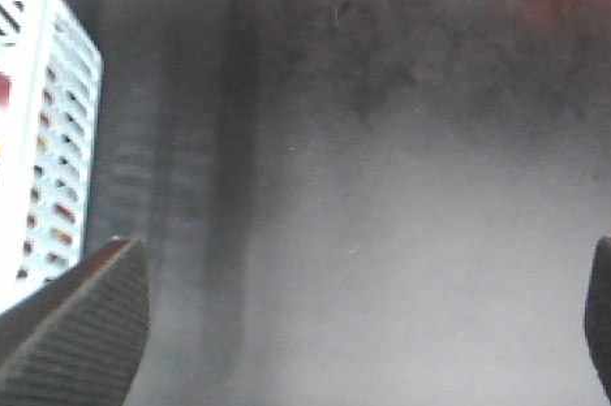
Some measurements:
What side-to-side motion aligns the claw with the basket, in inches? Reply in plain English.
Estimate: 7.9 inches to the left.
What's the camera depth reading for the basket, in inches? Reply in plain English.
About 16.2 inches from the camera.
